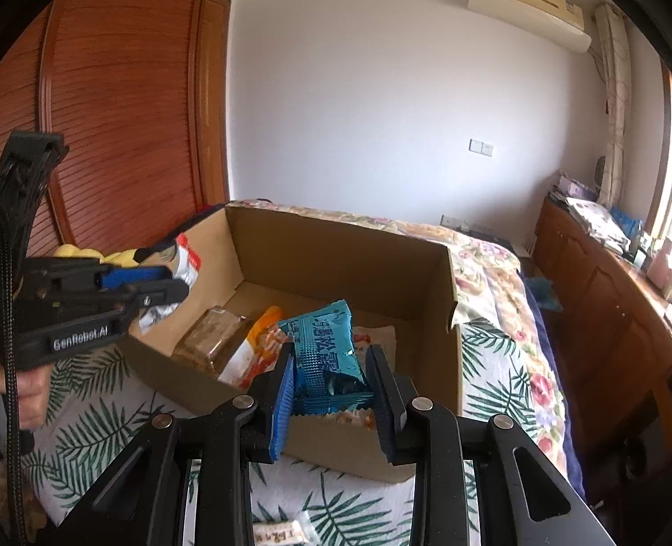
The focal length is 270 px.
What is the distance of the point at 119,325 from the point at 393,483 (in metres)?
0.247

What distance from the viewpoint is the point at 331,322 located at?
12.7 cm

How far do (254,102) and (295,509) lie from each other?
7.592 ft

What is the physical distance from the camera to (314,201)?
213.6 cm

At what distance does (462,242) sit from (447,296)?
3.442ft

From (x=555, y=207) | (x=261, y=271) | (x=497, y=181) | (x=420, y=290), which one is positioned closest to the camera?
(x=420, y=290)

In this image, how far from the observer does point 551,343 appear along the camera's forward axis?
47.77 inches

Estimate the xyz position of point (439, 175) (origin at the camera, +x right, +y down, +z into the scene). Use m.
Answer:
(0.736, -0.696, 1.759)

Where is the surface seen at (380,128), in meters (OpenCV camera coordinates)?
(0.312, -0.999, 1.697)

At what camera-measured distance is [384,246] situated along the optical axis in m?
0.326

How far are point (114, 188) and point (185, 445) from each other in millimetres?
1038

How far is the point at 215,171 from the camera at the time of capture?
6.441ft

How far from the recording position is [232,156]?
2.093m

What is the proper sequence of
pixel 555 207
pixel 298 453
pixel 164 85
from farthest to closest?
pixel 555 207 → pixel 164 85 → pixel 298 453

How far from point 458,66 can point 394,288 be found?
183.3 centimetres

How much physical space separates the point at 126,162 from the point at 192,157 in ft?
1.208

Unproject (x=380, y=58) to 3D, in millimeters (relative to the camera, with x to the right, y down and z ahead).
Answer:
(307, -1447, 1407)

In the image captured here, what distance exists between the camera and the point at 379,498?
0.587ft

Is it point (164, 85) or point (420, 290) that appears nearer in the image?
point (420, 290)

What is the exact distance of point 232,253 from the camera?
38.8 cm

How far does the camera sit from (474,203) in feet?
5.847

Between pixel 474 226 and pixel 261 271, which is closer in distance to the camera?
pixel 261 271
